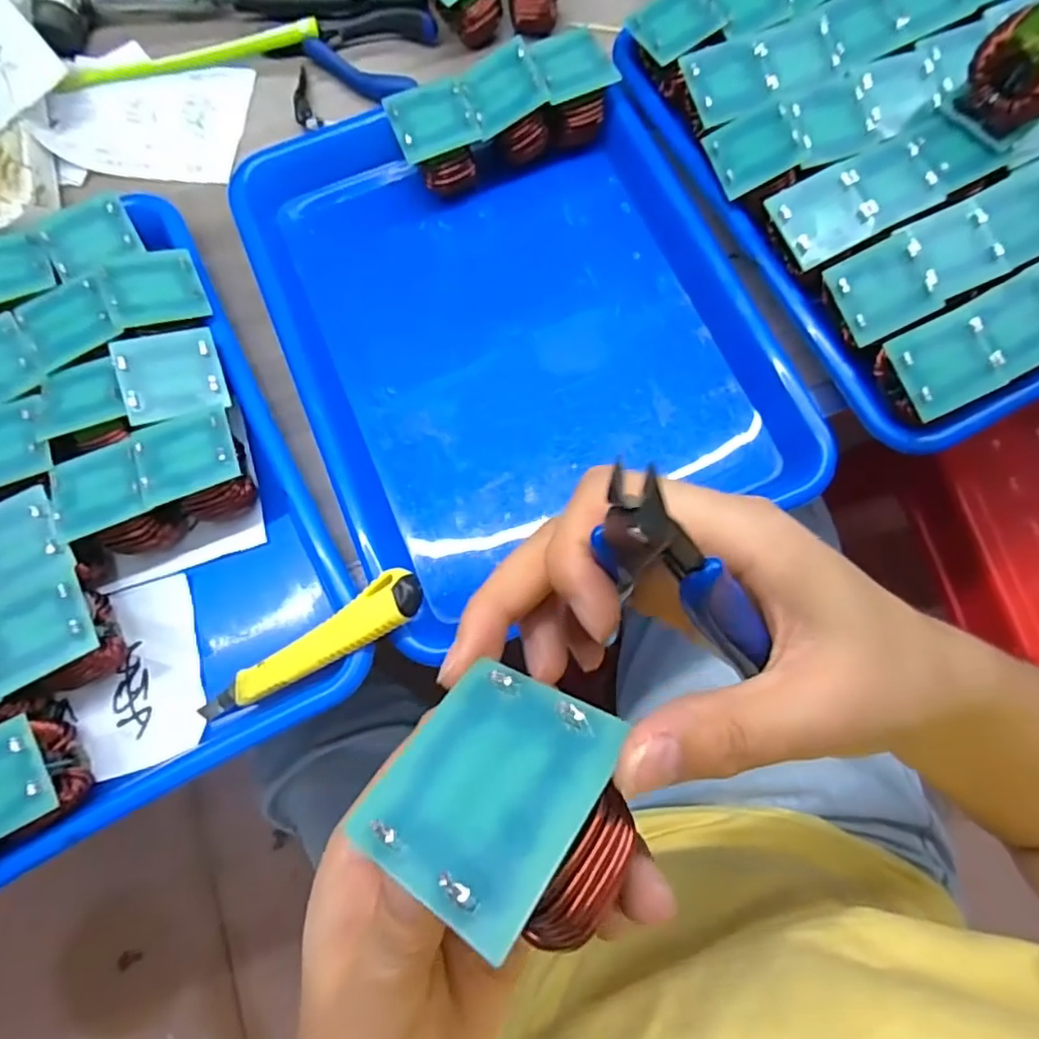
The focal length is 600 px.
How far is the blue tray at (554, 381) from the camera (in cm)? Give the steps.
Opposite edges: (235, 171), (445, 653)
True size ~ 30.9 cm
Size in pixels = sqrt((445 - 235)**2 + (653 - 171)**2) = 526 px
Distance = focal length * true size / size in pixels = 600 * 30.9 / 526 = 35.2 cm
